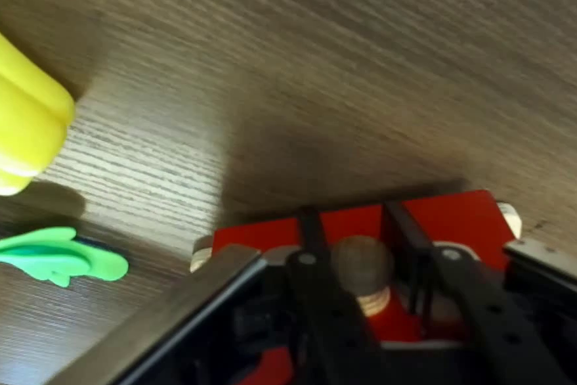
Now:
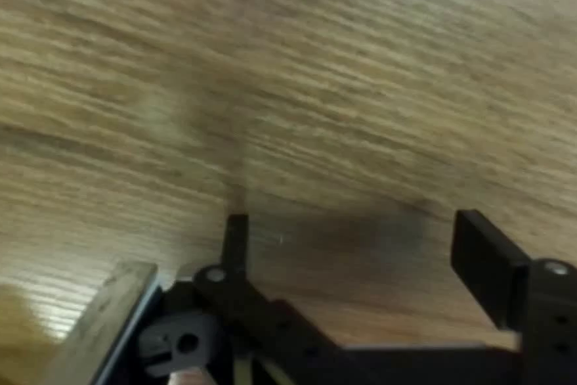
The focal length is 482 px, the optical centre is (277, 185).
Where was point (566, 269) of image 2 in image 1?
on the gripper
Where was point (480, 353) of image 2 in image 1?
on the gripper
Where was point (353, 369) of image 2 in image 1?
on the gripper
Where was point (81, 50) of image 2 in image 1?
out of view
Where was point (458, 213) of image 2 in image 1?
moved
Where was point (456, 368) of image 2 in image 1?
on the gripper
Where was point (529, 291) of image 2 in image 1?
on the gripper
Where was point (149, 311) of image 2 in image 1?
on the gripper
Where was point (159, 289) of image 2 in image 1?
on the gripper
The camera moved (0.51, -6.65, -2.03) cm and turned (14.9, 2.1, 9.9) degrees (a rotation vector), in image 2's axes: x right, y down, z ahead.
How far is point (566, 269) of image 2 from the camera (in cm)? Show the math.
In image 1: it moves with the camera, so can't triangulate
Depth ≈ 12.2 cm
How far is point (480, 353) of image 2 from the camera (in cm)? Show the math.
In image 1: it moves with the camera, so can't triangulate
Depth ≈ 9.5 cm
